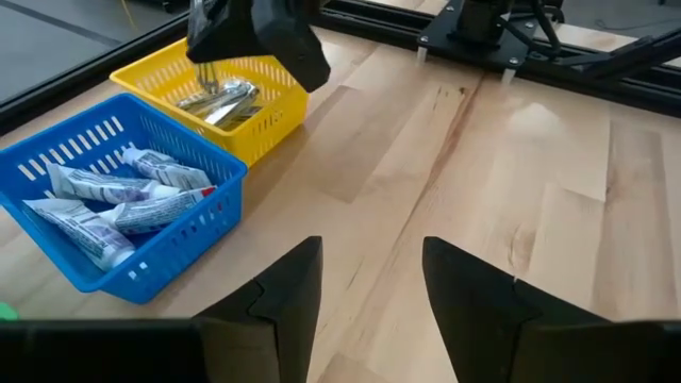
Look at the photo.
Of the surface at (348, 125) and the surface at (293, 361), which one is farther from the camera?

surface at (348, 125)

Measure the surface at (467, 199) to the surface at (93, 157), straight line. (Unit: cm) Leave out the unit.

31

Is the surface at (316, 365) less than 40 cm out from the lens? Reply YES or NO.

YES.

Which of the surface at (467, 199) and the surface at (413, 76) is the camera farther from?

surface at (413, 76)

Find out if the surface at (93, 157) is farther than 64 cm from the camera
Reply YES or NO.

NO.

